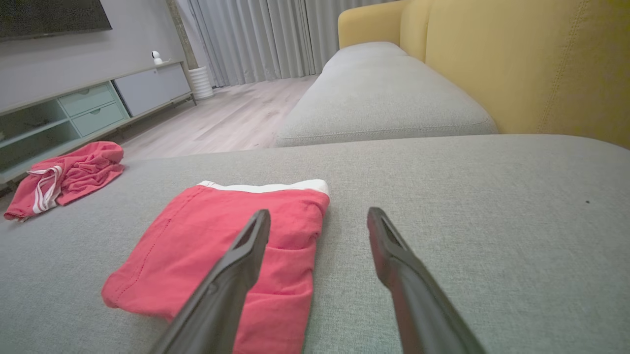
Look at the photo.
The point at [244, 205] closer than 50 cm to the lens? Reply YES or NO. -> YES
